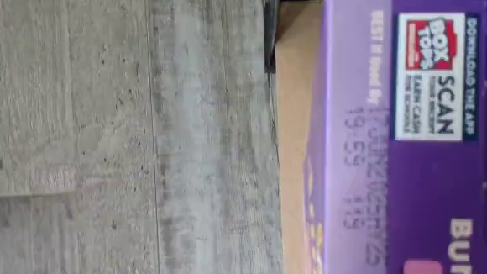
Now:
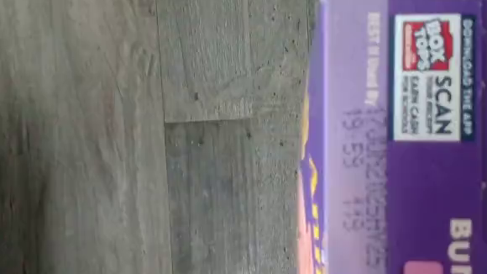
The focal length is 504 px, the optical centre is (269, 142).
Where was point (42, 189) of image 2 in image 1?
out of view
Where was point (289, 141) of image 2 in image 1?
[124, 223]
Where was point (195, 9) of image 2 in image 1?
[0, 50]
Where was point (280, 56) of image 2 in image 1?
[112, 110]
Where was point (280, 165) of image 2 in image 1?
[113, 254]
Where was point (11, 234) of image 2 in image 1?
out of view
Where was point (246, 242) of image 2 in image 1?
out of view
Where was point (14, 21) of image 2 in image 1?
out of view
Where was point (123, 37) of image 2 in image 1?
out of view
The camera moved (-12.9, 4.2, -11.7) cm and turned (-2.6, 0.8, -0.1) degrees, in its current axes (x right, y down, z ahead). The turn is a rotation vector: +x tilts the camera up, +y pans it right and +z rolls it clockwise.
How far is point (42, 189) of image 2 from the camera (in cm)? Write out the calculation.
In image 1: out of view, so can't triangulate
Depth ≈ 48.1 cm
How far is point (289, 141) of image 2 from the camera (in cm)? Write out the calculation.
In image 1: (124, 223)
Lens distortion: small
Without the rotation = (124, 223) rotated by (2.6, -0.8, 0.1) degrees = (117, 200)
Shift in x = 117 - 289 = -172 px
Pixels from centre = 117 - 269 = -152 px
Depth = (focal length · move right - pixels from centre · move ahead) / shift = (504 · (-12.9) - (-152) · (-11.7)) / (-172) = (-6501.6 - 1778.4) / (-172) = -8280 / (-172) = 48.1 cm
